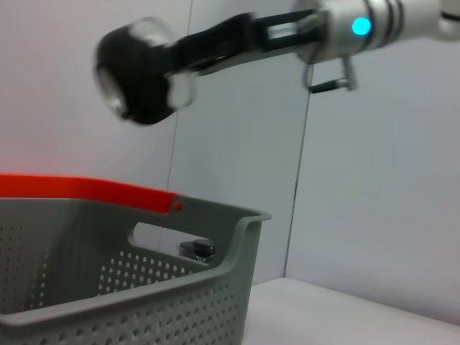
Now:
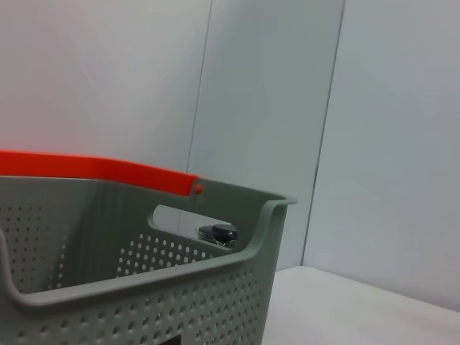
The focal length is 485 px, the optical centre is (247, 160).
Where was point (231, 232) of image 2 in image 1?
[211, 247]
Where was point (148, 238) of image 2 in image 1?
[129, 255]
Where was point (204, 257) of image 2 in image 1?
[183, 273]
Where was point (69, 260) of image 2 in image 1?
[50, 279]
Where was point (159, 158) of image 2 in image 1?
[139, 176]
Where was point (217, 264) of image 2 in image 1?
[192, 281]
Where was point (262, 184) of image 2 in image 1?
[242, 198]
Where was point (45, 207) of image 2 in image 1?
[25, 227]
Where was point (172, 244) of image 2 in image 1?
[152, 261]
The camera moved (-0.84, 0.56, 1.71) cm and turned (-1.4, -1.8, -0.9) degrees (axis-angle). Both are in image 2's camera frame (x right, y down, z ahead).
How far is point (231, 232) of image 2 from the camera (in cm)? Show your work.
In image 1: (211, 247)
Lens distortion: small
With the camera's turn undone = (211, 247) rotated by (1.4, 1.8, 0.9) degrees = (225, 234)
Disparity in x = 225 - 231 = -6 px, too small to triangulate
Depth by eye ≈ 60.8 cm
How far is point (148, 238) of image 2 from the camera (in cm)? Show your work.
In image 1: (129, 255)
Lens distortion: small
With the camera's turn undone = (129, 255) rotated by (1.4, 1.8, 0.9) degrees = (144, 240)
Disparity in x = 144 - 148 = -4 px, too small to triangulate
Depth by eye ≈ 50.9 cm
